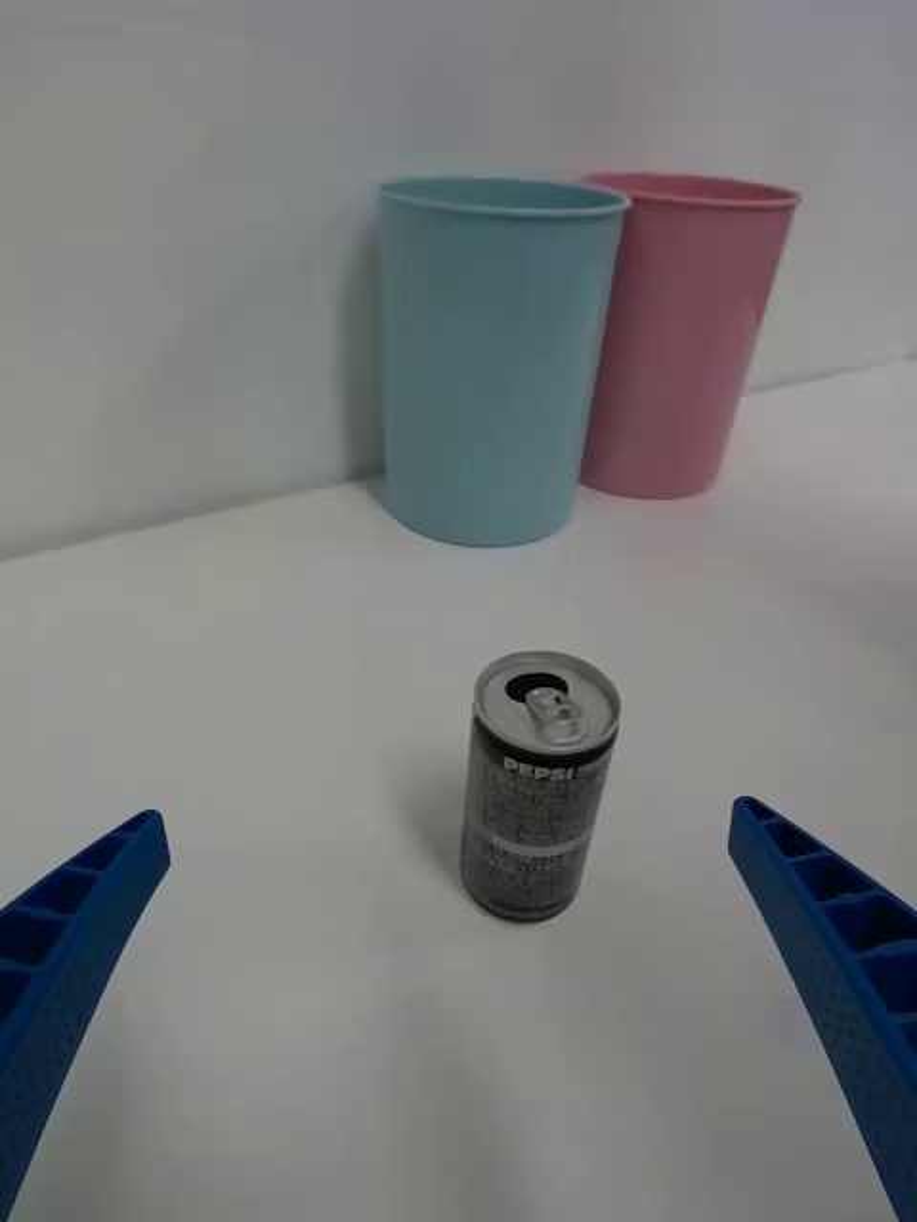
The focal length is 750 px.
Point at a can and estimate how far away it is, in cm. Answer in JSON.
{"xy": [541, 787], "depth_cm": 25.7}
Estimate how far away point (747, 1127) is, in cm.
24.3
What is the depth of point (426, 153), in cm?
52.9
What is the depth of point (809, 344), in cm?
85.7
